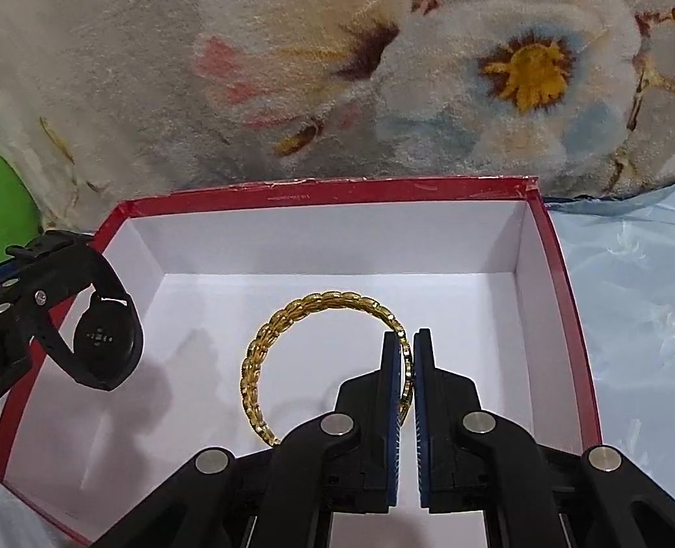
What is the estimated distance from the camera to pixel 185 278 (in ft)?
1.166

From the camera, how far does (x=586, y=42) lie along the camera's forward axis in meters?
0.206

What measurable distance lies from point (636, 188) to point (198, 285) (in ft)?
1.376

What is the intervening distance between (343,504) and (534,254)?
0.660ft

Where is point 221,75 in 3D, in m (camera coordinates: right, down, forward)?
(-0.098, -0.154, 0.285)

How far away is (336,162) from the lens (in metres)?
0.349

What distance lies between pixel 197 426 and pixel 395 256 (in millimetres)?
189

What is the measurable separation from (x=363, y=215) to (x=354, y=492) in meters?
0.214

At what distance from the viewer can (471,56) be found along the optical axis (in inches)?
9.56

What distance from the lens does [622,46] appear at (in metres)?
0.200

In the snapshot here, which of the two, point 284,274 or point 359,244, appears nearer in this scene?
point 359,244

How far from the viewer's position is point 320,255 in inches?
11.91

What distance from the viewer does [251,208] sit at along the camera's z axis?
0.925 ft

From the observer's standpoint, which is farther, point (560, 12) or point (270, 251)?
point (270, 251)

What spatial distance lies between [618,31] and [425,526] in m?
0.343

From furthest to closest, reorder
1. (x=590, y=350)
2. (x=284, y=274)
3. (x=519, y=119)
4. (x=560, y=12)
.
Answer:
(x=284, y=274), (x=519, y=119), (x=590, y=350), (x=560, y=12)

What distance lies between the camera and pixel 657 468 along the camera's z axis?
173 millimetres

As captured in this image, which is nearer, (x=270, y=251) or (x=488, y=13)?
(x=488, y=13)

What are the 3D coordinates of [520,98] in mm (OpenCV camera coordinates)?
(133, -132, 258)

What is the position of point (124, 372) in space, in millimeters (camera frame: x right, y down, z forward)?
(-106, 49, 175)

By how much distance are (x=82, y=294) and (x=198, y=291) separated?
0.351ft

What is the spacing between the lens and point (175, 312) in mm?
332

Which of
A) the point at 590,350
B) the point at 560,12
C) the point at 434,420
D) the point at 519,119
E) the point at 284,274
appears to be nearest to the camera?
the point at 434,420
